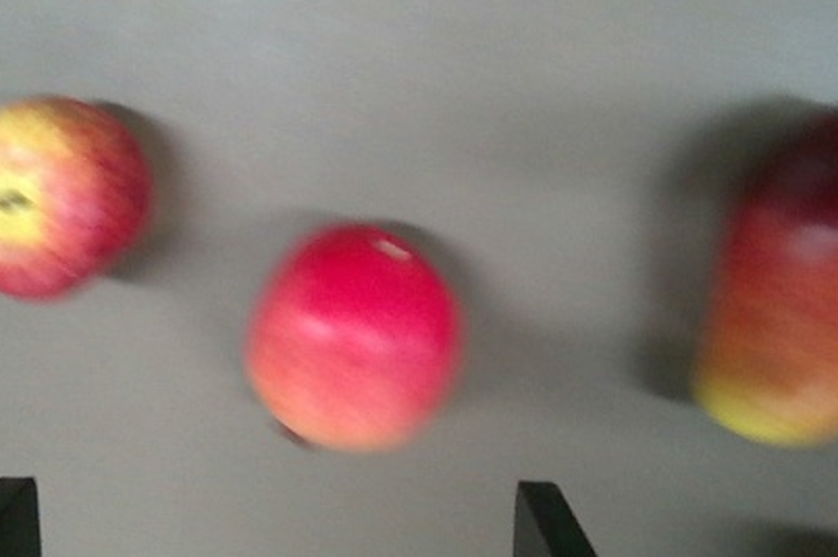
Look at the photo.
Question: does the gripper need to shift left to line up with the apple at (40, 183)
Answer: Yes

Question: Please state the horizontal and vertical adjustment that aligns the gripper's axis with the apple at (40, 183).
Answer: 88 mm to the left; 64 mm up

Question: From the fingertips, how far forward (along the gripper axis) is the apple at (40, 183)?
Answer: 117 mm

